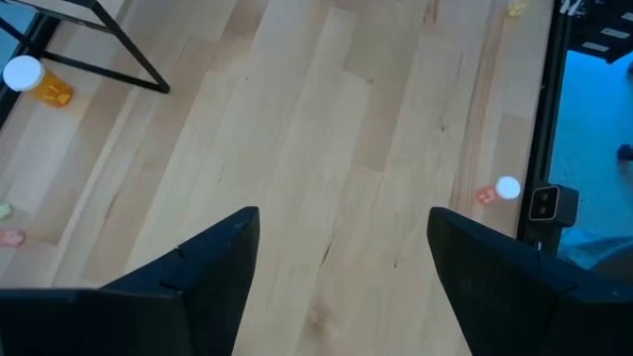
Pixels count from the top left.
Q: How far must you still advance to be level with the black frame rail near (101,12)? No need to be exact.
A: 0.26 m from the fingertips.
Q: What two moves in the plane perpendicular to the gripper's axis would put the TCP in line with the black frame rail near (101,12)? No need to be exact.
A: Move 0.21 m to the left and 0.08 m up.
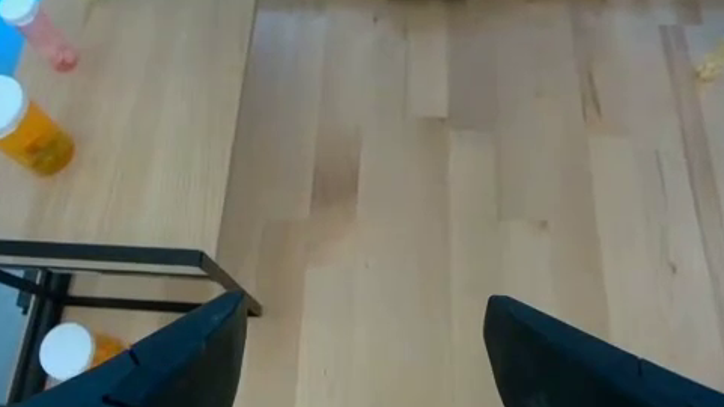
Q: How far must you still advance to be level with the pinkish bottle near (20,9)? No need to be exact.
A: 0.29 m from the fingertips.
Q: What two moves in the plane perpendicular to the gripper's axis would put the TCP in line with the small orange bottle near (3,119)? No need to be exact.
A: Move 0.22 m to the left and 0.02 m up.
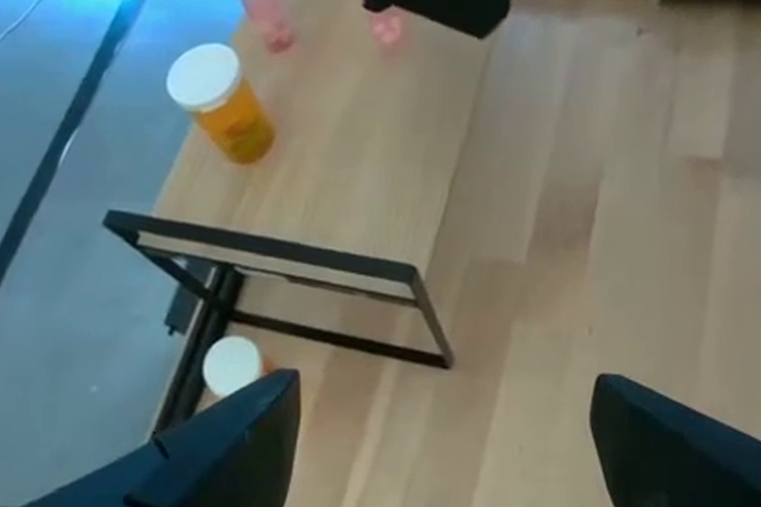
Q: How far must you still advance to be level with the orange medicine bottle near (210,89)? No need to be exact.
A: 0.28 m from the fingertips.
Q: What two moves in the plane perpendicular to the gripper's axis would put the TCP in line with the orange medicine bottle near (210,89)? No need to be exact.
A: Move 0.12 m to the left and 0.05 m up.
